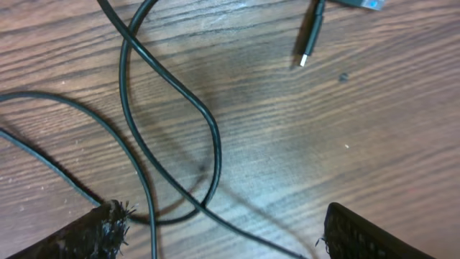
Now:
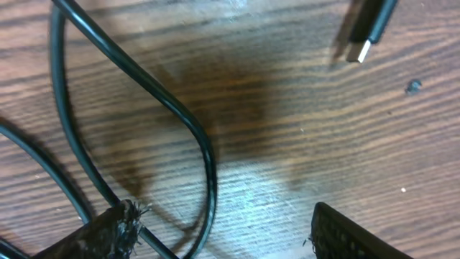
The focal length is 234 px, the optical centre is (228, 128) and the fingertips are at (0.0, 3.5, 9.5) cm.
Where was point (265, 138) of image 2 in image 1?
[252, 114]
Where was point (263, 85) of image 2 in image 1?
[249, 81]
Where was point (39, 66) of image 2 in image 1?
[115, 76]
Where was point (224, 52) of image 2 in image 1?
[224, 62]
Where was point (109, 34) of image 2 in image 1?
[156, 55]
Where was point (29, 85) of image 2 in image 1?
[109, 88]
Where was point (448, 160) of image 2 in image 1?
[374, 125]
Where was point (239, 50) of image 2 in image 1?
[233, 60]
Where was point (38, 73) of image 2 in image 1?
[114, 80]
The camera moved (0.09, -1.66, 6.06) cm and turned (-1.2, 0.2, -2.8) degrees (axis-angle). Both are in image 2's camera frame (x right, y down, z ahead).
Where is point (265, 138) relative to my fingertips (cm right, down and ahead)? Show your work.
Match in image 1: (252, 114)
Lens distortion: small
With the camera's turn undone = (252, 114) rotated by (1.2, -0.2, 2.8) degrees = (252, 110)
Shift in y = 110 - 138 = -28 px
Pixels from centre = 110 - 128 = -18 px
Depth = (focal length * move down - pixels from centre * move ahead) / shift = (234 * (-1.66) - (-18) * 6.06) / (-28) = (-388.44 - (-109.08)) / (-28) = -279.36 / (-28) = 10.0 cm
Right of the camera = (x - centre x) * depth / focal length = (265 - 228) * 10.0 / 234 = 1.6 cm
Down from the camera = (y - centre y) * depth / focal length = (138 - 128) * 10.0 / 234 = 0.4 cm
Offset = (right, down, depth) - fingertips = (1.6, 0.4, 10.0) - (0.0, 3.5, 9.5) = (1.6, -3.1, 0.5) cm
Would the fingertips close on that exact spot? no
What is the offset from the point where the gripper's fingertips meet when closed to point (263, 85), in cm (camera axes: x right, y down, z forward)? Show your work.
Match in image 1: (249, 81)
Lens distortion: small
With the camera's turn undone = (249, 81) rotated by (1.2, -0.2, 2.8) degrees = (251, 77)
Shift in x = 251 - 263 = -12 px
Pixels from centre = 251 - 228 = 23 px
Depth = (focal length * move right - pixels from centre * move ahead) / shift = (234 * 0.09 - 23 * 6.06) / (-12) = (21.06 - 139.38) / (-12) = -118.32 / (-12) = 9.9 cm
Right of the camera = (x - centre x) * depth / focal length = (263 - 228) * 9.9 / 234 = 1.5 cm
Down from the camera = (y - centre y) * depth / focal length = (85 - 128) * 9.9 / 234 = -1.8 cm
Offset = (right, down, depth) - fingertips = (1.5, -1.8, 9.9) - (0.0, 3.5, 9.5) = (1.5, -5.3, 0.4) cm
Would the fingertips close on that exact spot? no
